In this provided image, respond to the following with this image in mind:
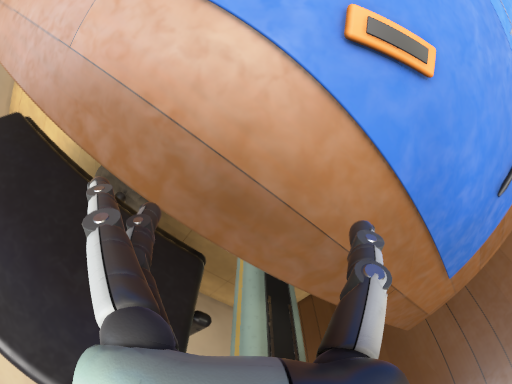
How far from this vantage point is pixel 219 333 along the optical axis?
1.31 meters

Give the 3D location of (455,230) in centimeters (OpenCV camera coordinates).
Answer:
(42.4, 8.2, 28.6)

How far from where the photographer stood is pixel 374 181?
0.24 metres

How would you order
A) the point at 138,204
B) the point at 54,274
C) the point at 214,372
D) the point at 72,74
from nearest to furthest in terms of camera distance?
the point at 214,372
the point at 72,74
the point at 54,274
the point at 138,204

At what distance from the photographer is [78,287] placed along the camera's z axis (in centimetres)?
28.0

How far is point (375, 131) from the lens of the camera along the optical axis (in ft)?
0.67

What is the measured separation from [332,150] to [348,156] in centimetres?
2.3

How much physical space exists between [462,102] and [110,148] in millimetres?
505

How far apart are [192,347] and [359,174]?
148.6 cm

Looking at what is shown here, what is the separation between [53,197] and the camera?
350mm

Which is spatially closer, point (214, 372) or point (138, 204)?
point (214, 372)

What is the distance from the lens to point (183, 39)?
0.17m

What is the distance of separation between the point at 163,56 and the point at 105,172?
42.29 inches

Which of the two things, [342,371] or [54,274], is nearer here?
[342,371]

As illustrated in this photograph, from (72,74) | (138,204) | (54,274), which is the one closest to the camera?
(72,74)

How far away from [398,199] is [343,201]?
0.317 ft

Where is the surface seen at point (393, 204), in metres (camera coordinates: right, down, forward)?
(0.205, 0.019, 0.260)

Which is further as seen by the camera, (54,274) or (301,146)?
(54,274)

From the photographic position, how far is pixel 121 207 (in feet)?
1.72

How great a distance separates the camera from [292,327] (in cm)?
53.3

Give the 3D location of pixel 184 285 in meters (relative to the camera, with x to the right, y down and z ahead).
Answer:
(-0.192, 0.251, 0.491)

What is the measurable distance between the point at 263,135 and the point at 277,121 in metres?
0.02

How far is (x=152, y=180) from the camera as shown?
0.24m
